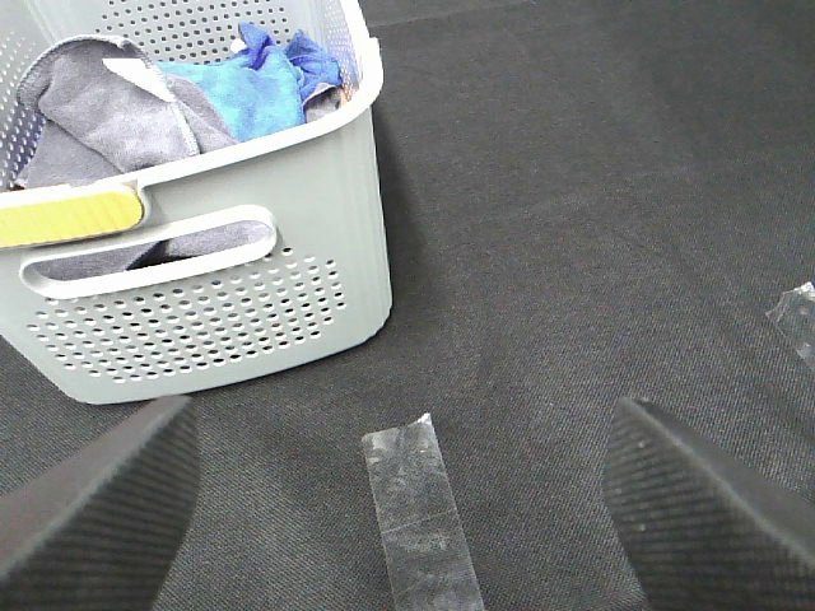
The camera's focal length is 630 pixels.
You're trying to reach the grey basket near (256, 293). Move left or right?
left
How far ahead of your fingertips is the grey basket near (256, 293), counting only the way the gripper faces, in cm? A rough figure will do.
22
